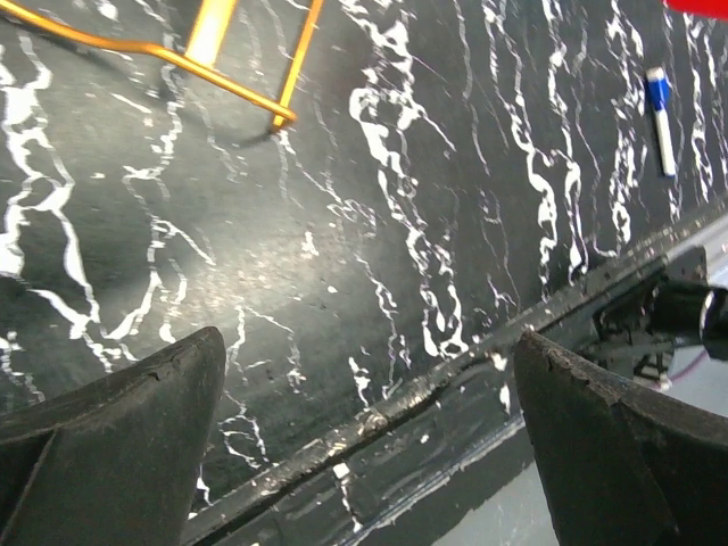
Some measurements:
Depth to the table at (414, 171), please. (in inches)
13.9

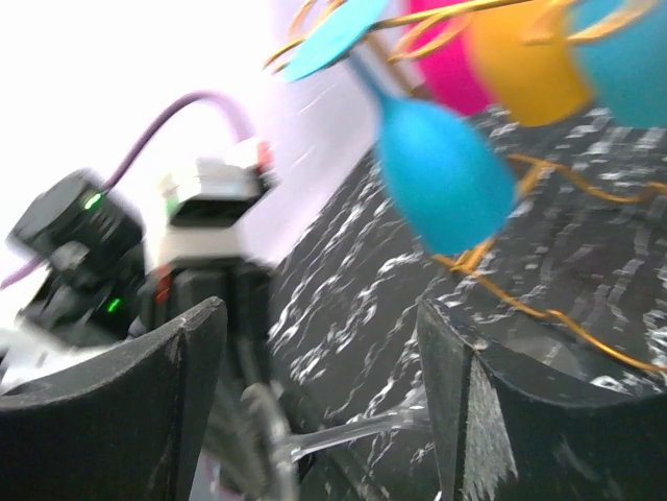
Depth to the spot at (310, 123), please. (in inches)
32.3

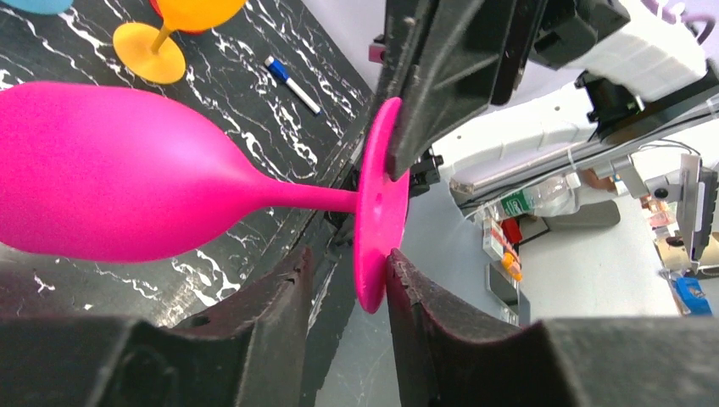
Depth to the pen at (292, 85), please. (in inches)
21.8

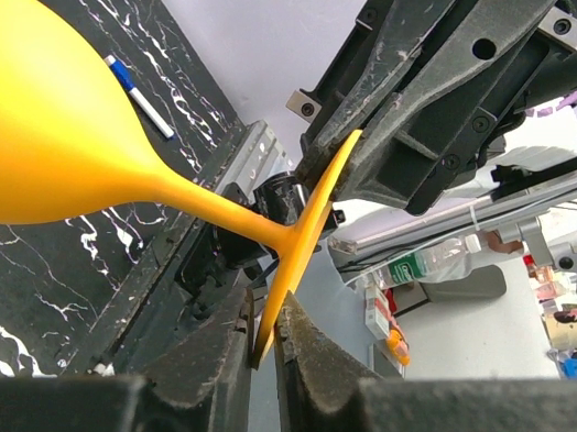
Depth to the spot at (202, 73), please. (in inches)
27.2

